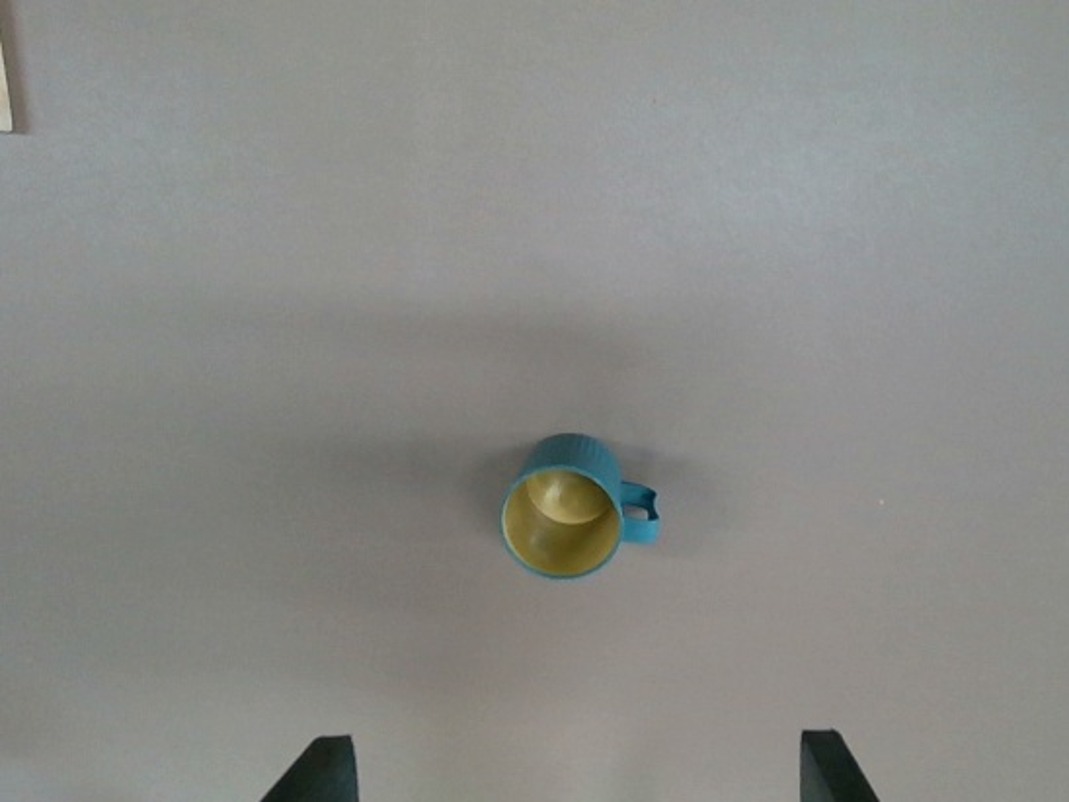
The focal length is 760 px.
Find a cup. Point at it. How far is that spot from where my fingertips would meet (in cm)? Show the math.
Where the fingertips would meet: pixel (579, 746), depth ≈ 16.4 cm
Cup: pixel (570, 512), depth ≈ 58.6 cm
Ahead = object depth - fingertip depth = 58.6 - 16.4 = 42.2 cm
Right of the fingertips ≈ -3.5 cm
Down from the fingertips ≈ -2.8 cm
Straight-line distance = √(ahead² + right² + down²) = √(42.2² + (-3.5)² + (-2.8)²) = 42.4 cm
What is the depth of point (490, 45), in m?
0.50
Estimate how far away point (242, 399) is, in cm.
57.6
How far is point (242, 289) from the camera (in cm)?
55.1
